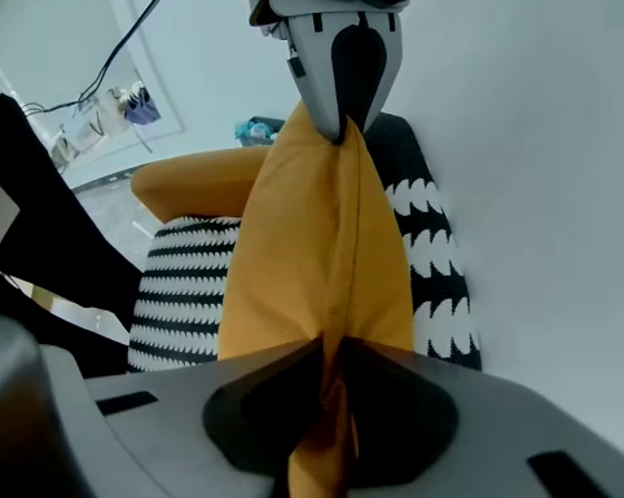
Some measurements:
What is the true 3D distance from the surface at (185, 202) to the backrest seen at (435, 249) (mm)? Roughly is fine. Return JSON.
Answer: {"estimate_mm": 591}
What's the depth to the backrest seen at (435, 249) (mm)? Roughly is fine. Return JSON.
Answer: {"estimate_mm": 152}
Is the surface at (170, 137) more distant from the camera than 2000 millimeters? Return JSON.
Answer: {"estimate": false}
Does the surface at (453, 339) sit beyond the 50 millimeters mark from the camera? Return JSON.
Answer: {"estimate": true}
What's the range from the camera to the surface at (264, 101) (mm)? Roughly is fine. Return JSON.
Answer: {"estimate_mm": 865}
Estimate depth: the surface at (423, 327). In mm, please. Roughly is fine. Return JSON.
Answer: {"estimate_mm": 135}
